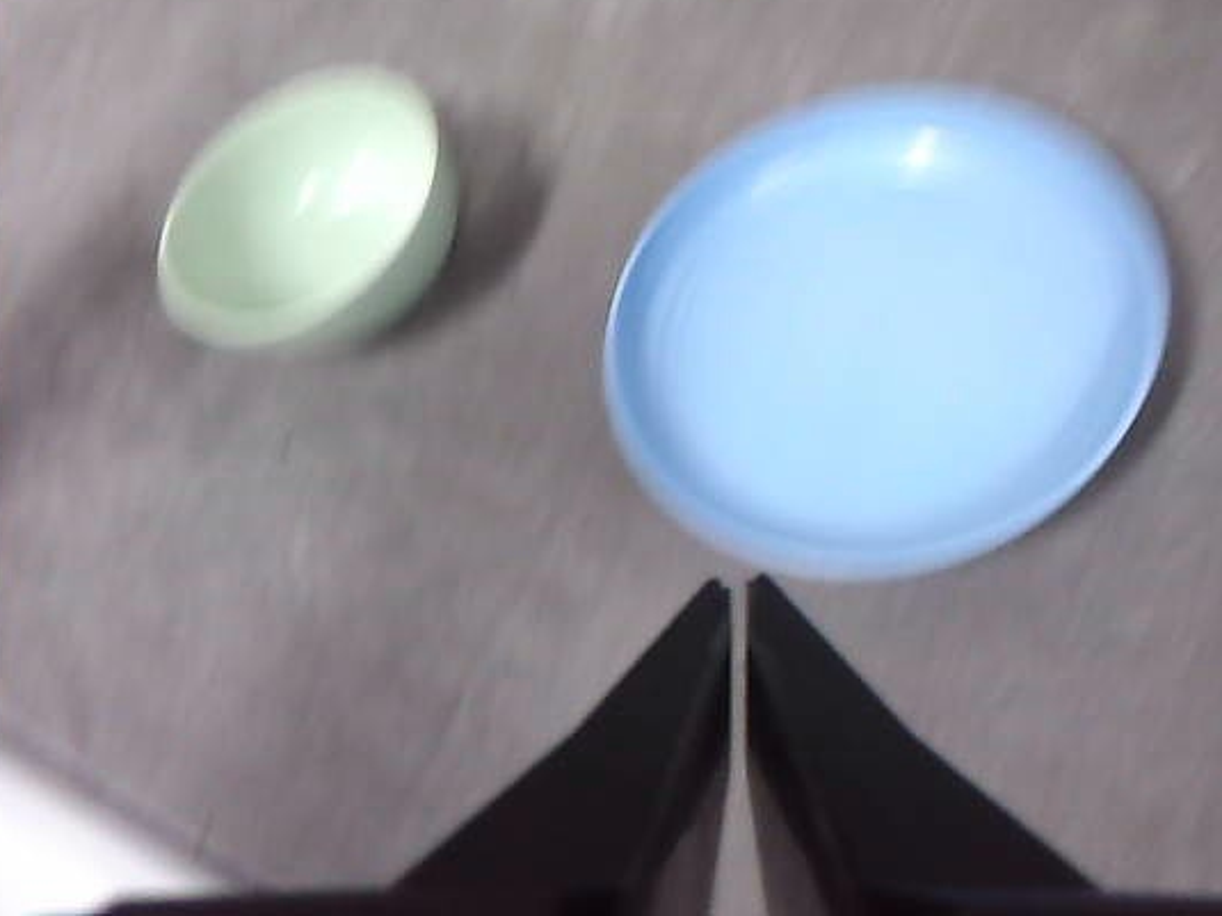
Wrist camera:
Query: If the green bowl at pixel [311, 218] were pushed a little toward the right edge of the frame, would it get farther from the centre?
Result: No
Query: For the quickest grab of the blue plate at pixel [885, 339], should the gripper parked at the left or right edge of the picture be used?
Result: Right
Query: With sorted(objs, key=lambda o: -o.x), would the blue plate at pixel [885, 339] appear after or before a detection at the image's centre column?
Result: Before
